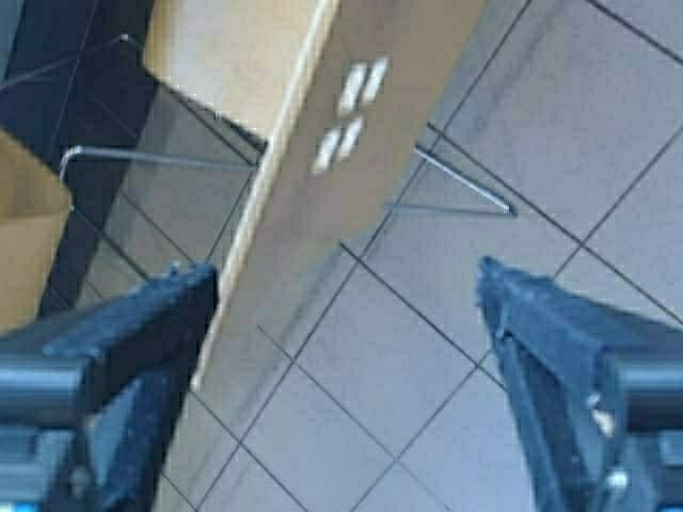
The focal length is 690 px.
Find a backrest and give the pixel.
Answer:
(363, 116)

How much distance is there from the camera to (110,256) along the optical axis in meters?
1.55

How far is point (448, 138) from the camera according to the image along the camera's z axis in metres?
1.11

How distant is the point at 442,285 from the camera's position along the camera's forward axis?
46.28 inches

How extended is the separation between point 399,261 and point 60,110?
831 millimetres

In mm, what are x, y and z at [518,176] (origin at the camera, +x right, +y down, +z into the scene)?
(221, -96, 1068)

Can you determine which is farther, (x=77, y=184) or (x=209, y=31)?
(x=77, y=184)

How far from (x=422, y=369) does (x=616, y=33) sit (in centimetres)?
64.4

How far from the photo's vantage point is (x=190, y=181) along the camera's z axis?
138.0cm

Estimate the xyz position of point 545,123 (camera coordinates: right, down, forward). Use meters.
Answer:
(0.254, -0.173, 1.028)

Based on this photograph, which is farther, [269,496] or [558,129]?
[269,496]

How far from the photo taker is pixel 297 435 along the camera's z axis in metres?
1.42

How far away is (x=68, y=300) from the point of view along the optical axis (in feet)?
5.46

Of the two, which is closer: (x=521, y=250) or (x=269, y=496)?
(x=521, y=250)

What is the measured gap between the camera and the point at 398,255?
119.9cm

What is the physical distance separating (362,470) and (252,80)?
2.891ft

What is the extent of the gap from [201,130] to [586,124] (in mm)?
726

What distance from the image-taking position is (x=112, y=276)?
5.129ft
